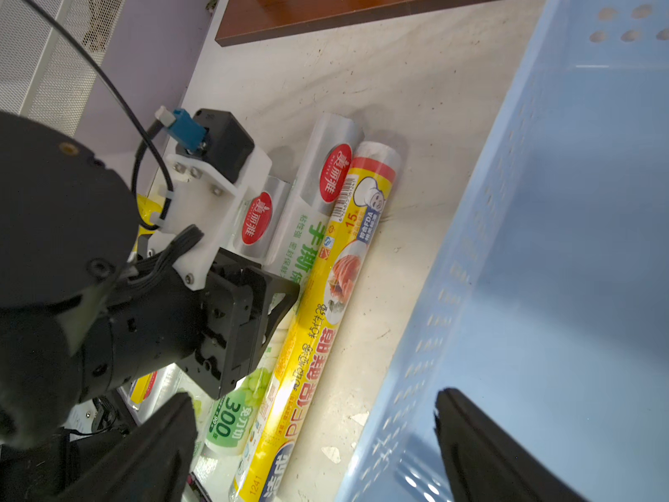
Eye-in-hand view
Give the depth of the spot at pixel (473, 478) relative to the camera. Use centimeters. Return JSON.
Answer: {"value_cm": 8.1}
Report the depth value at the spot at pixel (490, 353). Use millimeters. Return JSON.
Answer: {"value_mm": 203}
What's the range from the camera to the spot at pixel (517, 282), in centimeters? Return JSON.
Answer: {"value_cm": 20.3}
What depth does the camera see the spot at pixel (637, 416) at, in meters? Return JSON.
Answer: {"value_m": 0.166}
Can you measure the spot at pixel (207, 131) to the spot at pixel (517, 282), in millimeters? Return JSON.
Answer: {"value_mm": 223}
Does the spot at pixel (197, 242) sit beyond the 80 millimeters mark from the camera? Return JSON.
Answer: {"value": true}
